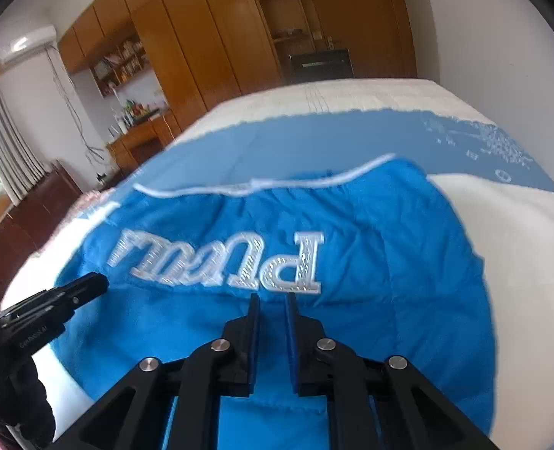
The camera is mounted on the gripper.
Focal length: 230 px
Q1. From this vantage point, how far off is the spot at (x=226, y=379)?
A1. 0.062 meters

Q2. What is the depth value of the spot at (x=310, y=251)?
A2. 0.173 meters

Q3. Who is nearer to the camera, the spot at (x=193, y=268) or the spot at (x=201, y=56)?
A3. the spot at (x=193, y=268)

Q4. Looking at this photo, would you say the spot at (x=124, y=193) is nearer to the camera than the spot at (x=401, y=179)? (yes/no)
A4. no

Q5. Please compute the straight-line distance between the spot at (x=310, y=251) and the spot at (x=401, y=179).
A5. 0.098 meters

